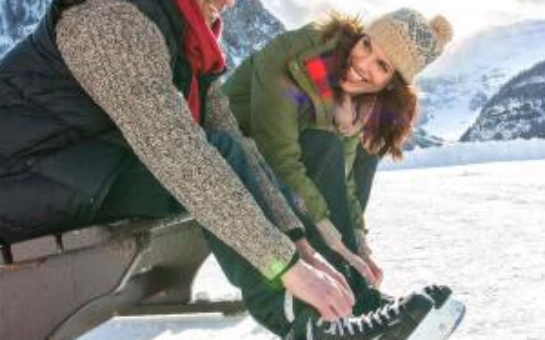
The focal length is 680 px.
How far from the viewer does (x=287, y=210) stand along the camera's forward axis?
1587 millimetres

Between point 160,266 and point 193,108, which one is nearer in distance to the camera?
point 193,108

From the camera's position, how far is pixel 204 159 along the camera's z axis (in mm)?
1347

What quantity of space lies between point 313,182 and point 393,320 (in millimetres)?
611

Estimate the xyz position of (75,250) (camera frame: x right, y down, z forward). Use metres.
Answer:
(-0.43, 0.18, 1.54)

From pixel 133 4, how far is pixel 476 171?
9.40 meters

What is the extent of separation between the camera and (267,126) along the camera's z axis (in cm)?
206

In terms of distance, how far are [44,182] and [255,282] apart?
0.52 m

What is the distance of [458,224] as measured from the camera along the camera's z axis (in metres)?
4.42

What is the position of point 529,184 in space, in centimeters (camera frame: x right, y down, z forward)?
(270, 15, 690)

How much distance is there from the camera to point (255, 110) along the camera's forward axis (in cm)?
211

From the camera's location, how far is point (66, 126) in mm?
1570

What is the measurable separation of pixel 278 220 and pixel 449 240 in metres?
2.47

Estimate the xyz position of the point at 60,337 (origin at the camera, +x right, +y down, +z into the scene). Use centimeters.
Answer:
(-54, 43, 182)

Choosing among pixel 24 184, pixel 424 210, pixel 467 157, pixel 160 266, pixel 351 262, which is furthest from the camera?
pixel 467 157

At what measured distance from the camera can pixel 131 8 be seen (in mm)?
1414

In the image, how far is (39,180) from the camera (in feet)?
5.20

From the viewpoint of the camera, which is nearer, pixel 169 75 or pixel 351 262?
pixel 169 75

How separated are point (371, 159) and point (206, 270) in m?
1.45

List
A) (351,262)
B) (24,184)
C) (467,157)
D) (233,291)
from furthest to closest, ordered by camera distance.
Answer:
(467,157) > (233,291) > (351,262) > (24,184)

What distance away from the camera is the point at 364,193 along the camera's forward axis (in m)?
2.69

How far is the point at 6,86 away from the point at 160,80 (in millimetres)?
449

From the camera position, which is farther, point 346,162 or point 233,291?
point 233,291
